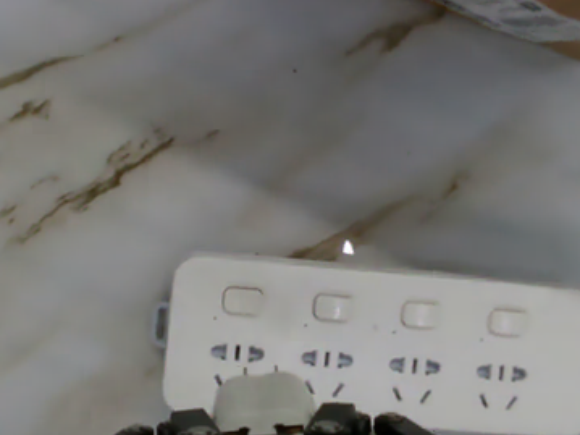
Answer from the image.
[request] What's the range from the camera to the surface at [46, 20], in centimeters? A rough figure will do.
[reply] 34
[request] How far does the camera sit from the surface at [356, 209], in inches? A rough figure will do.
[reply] 14
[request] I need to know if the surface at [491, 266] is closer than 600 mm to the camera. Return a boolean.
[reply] True
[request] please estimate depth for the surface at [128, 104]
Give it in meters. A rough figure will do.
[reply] 0.35
